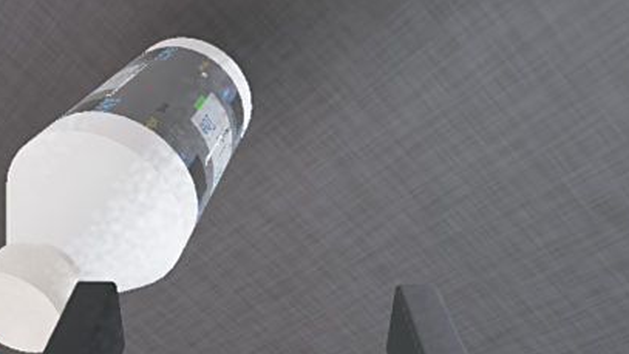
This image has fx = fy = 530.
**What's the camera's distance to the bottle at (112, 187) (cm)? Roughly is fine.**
about 16 cm

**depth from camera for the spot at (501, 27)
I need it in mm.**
about 246 mm

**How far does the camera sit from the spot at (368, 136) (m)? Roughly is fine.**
about 0.28 m

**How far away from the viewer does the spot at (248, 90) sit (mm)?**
about 272 mm

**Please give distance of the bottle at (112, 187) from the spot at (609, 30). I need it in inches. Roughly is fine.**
about 9 in

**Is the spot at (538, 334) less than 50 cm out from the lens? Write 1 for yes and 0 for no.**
1

